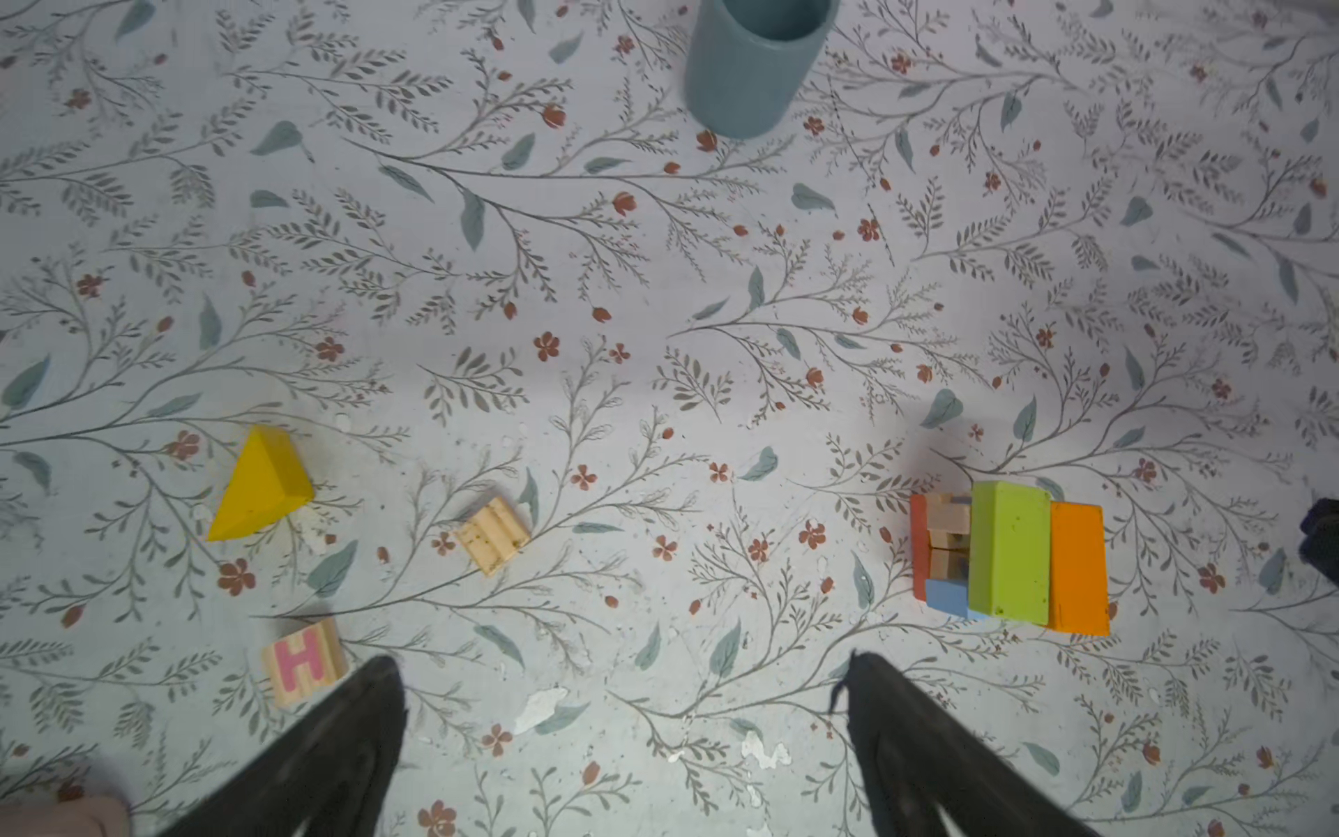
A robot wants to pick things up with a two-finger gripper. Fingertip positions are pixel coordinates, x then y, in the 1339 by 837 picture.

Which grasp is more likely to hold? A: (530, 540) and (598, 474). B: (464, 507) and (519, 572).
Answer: B

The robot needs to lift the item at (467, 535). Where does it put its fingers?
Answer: [[460, 569], [531, 501]]

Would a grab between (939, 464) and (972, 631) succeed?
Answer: Yes

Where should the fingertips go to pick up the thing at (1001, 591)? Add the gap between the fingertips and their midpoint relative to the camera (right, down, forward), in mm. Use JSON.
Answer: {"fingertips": [[985, 469], [1000, 637]], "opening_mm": 82, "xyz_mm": [196, 70, 254]}

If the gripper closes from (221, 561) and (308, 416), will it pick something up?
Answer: Yes

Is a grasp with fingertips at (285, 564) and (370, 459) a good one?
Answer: No

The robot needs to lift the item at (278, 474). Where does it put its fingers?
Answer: [[241, 566], [292, 407]]

